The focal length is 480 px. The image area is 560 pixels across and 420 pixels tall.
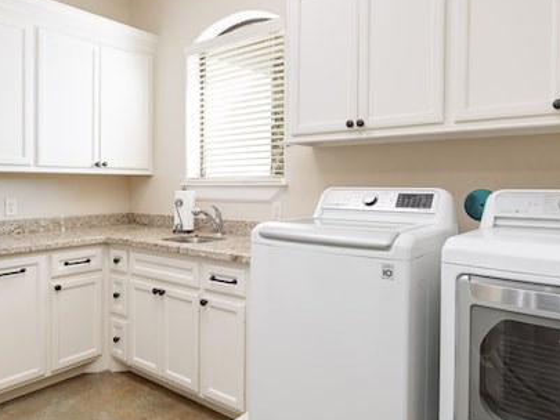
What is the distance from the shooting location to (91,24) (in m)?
3.23

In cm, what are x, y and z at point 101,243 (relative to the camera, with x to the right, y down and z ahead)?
(-117, 22, 303)

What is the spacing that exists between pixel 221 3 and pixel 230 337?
2232 mm

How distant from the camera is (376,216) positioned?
2.18m

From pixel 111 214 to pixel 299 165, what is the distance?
1.72 m

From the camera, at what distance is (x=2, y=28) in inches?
108

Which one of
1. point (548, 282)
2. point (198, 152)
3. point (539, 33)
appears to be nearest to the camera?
point (548, 282)

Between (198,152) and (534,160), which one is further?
(198,152)

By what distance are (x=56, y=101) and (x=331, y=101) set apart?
1.83m

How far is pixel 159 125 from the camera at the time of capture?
12.2 feet

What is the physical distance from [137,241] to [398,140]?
1605 mm

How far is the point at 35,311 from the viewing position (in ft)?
8.71

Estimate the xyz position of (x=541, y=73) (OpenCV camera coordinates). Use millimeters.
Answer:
(946, -492, 1886)

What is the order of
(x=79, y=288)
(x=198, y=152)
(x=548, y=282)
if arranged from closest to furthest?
(x=548, y=282)
(x=79, y=288)
(x=198, y=152)

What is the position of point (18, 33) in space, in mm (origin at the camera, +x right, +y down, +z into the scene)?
(-1579, -1063, 2827)

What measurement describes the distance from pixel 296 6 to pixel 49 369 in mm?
2488

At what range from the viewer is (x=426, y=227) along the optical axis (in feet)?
6.25

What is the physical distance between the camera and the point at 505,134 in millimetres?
2203

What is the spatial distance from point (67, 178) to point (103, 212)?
405 millimetres

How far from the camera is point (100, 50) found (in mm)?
3311

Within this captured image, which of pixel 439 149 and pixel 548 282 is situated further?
pixel 439 149

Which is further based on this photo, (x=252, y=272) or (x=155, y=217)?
(x=155, y=217)

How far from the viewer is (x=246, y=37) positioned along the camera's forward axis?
320 cm
